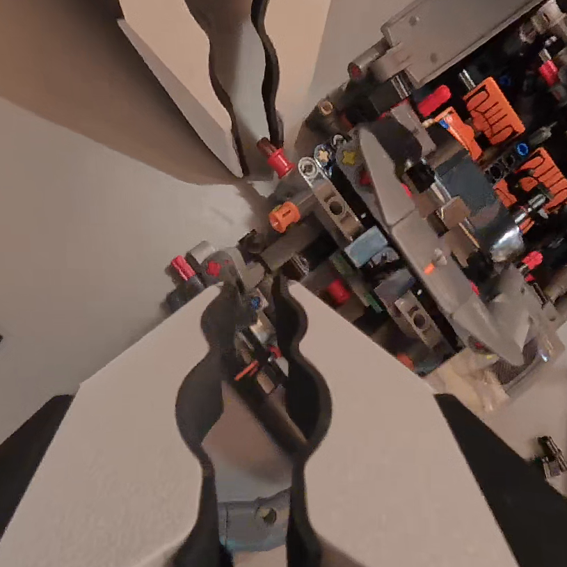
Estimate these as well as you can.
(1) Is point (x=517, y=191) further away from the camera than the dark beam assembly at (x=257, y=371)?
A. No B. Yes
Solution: B. Yes
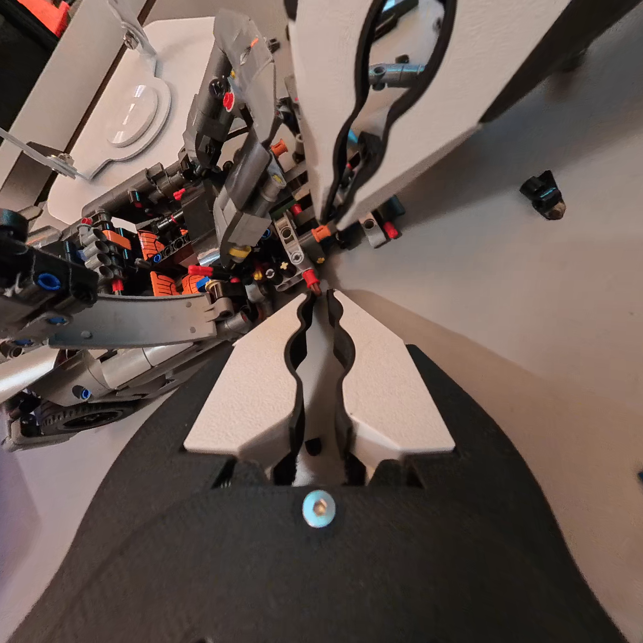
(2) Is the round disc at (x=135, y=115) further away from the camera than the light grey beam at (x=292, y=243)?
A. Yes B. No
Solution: A. Yes
